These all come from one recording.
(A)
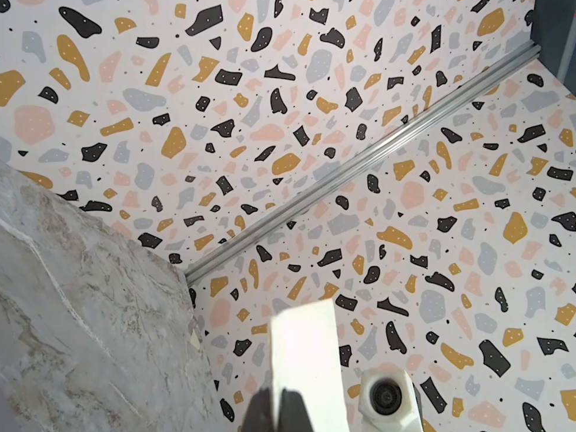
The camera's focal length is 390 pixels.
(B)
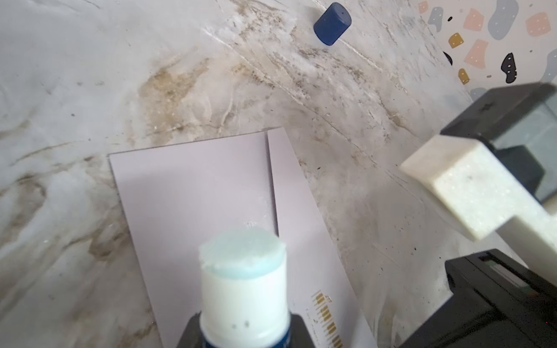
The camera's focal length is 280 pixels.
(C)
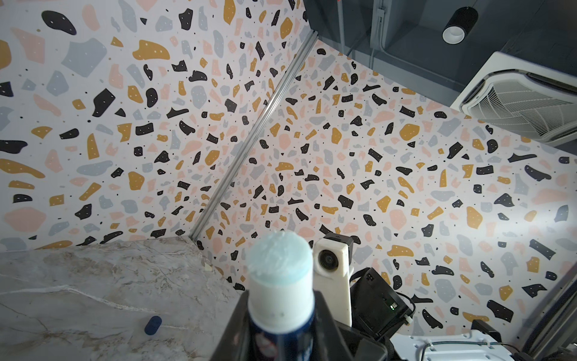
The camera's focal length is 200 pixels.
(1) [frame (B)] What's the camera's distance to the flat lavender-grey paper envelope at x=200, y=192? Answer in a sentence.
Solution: The flat lavender-grey paper envelope at x=200, y=192 appears at a camera distance of 14.1 cm.
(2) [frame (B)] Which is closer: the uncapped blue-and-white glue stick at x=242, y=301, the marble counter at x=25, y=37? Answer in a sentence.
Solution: The nearer to the camera, of the uncapped blue-and-white glue stick at x=242, y=301 and the marble counter at x=25, y=37, is the uncapped blue-and-white glue stick.
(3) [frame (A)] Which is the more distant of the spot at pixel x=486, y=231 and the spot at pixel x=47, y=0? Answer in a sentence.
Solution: Measured from the camera, the farther of the spot at pixel x=486, y=231 and the spot at pixel x=47, y=0 is the spot at pixel x=486, y=231.
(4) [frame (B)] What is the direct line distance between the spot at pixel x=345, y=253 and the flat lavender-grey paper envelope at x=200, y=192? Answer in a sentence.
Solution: A straight line from the spot at pixel x=345, y=253 to the flat lavender-grey paper envelope at x=200, y=192 would be 10.0 cm long.
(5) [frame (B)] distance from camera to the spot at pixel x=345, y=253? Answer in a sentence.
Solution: The spot at pixel x=345, y=253 lies at roughly 18.6 cm from the camera.
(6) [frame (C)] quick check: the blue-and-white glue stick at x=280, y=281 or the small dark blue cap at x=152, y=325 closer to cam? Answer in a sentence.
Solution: Out of the blue-and-white glue stick at x=280, y=281 and the small dark blue cap at x=152, y=325, closest to the camera is the blue-and-white glue stick.
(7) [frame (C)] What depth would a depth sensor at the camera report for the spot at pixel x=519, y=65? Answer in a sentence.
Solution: The distance from the camera to the spot at pixel x=519, y=65 comes out to 160.6 cm.
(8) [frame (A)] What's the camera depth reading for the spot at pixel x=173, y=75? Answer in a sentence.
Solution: The distance from the camera to the spot at pixel x=173, y=75 comes out to 58.5 cm.
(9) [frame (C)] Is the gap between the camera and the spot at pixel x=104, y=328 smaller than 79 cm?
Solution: Yes
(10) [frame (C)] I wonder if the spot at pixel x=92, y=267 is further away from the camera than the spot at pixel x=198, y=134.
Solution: No
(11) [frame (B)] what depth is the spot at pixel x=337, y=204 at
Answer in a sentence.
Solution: The estimated depth of the spot at pixel x=337, y=204 from the camera is 20.0 cm.
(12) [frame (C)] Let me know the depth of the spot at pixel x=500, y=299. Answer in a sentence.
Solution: By my estimate, the spot at pixel x=500, y=299 is 56.6 cm from the camera.
